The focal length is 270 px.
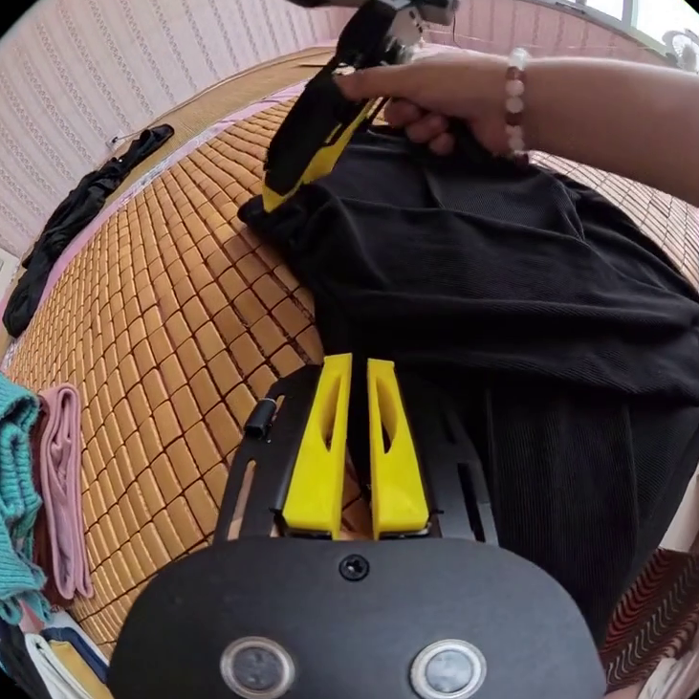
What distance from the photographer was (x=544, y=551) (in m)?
0.140

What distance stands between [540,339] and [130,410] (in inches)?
17.58

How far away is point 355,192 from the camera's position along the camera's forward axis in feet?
1.071

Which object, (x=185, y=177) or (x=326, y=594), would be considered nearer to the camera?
(x=326, y=594)

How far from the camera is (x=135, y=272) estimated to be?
36.7cm

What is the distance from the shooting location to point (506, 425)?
0.599 ft

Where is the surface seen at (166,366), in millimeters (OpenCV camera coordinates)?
(-216, 19, 278)

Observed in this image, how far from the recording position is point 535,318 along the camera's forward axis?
0.638ft

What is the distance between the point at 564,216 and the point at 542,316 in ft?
0.564

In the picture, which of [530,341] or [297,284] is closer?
[530,341]

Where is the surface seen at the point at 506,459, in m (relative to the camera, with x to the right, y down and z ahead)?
(0.119, 0.084, 0.174)

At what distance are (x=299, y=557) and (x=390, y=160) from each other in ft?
1.499

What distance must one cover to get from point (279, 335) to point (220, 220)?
25.1 centimetres

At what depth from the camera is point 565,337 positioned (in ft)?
0.631

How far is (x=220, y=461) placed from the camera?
22.4cm

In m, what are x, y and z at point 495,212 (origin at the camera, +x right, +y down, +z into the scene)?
(0.176, -0.168, 0.274)

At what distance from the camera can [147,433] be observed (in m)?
0.247

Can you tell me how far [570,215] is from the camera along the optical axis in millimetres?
237

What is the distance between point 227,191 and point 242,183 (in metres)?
0.031

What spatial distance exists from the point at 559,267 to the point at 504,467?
8.38 inches

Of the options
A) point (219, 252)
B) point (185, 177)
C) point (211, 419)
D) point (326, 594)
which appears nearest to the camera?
point (326, 594)

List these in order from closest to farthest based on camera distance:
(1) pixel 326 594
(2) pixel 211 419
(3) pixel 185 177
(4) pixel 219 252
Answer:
(1) pixel 326 594, (2) pixel 211 419, (4) pixel 219 252, (3) pixel 185 177

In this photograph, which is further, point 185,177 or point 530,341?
point 185,177
